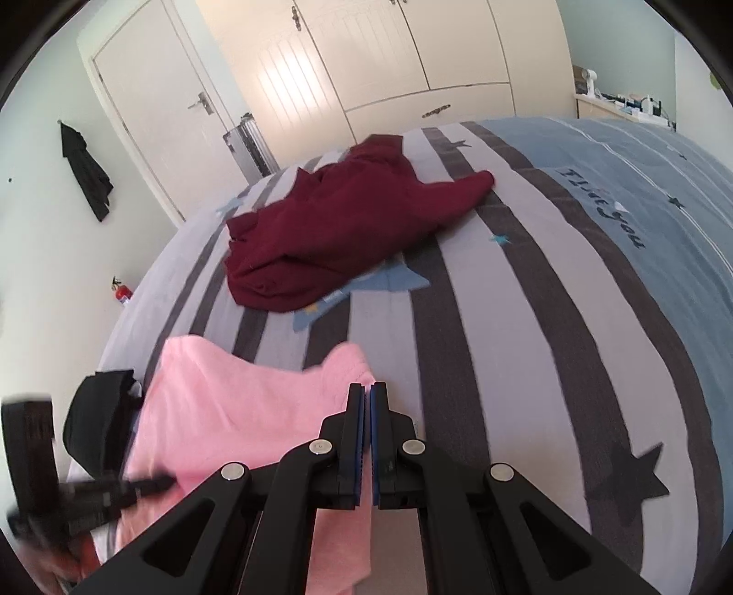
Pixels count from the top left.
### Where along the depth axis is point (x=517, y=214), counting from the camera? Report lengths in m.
Approx. 0.274 m

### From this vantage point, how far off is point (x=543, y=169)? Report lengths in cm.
Approx. 32.3 cm

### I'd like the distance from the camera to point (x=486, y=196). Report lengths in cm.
Approx. 31.5 cm

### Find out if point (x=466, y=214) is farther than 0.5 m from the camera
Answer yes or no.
No

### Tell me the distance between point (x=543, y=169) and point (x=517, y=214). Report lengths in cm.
Approx. 15.1 cm

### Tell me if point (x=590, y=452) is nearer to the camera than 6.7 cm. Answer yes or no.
No

